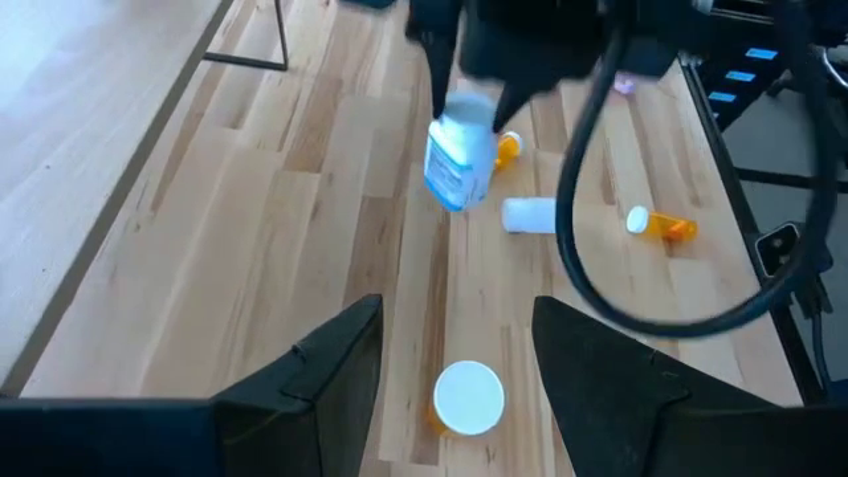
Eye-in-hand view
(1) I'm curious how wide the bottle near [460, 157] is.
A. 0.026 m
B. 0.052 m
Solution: B
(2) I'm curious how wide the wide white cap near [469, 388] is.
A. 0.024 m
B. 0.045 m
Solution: B
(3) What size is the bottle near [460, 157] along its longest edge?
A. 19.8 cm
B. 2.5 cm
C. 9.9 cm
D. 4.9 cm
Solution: C
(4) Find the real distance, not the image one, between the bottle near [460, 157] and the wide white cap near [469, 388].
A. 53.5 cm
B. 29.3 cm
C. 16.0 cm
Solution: C
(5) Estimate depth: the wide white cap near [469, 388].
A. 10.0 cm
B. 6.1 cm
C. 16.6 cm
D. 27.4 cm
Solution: D
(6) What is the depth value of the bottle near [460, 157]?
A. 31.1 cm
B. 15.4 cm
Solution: A
